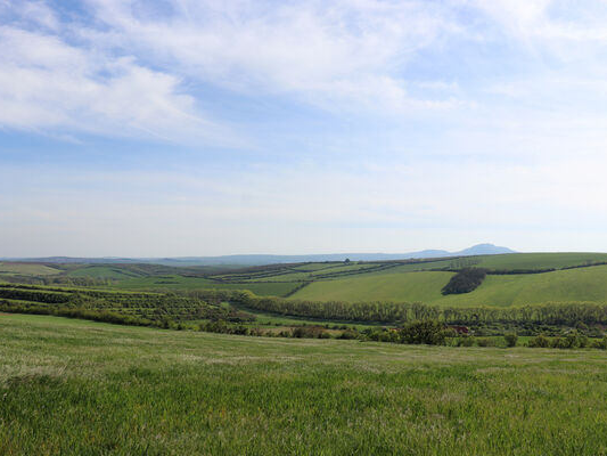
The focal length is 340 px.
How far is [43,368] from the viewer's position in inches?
327

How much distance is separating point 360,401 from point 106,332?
33.4 metres

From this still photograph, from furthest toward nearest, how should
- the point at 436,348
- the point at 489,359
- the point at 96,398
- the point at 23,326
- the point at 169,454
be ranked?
the point at 436,348, the point at 23,326, the point at 489,359, the point at 96,398, the point at 169,454

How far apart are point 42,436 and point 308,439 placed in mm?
3894

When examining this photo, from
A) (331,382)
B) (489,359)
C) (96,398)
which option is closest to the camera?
(96,398)

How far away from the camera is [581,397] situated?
8.98 metres

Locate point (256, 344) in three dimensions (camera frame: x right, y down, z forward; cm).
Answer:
(-497, 1251, 3574)

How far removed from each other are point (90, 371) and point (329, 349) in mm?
28424

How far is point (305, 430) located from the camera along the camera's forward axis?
565 centimetres

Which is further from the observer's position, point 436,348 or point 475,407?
point 436,348

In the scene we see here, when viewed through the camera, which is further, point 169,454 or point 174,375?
point 174,375

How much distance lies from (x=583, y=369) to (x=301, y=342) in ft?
121

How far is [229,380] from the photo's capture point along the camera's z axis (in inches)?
359

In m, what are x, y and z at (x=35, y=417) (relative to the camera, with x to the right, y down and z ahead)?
(-4.43, 3.16, 5.53)

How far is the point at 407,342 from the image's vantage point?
74.6m

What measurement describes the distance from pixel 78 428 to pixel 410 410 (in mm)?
6021

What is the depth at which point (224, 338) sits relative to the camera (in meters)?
44.6

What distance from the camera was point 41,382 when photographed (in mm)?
7286

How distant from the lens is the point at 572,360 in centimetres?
2486

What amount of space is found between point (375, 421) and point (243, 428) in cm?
244

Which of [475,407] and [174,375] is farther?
[174,375]

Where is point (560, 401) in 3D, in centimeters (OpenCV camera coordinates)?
(633, 430, 837)

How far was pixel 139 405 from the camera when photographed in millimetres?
6512
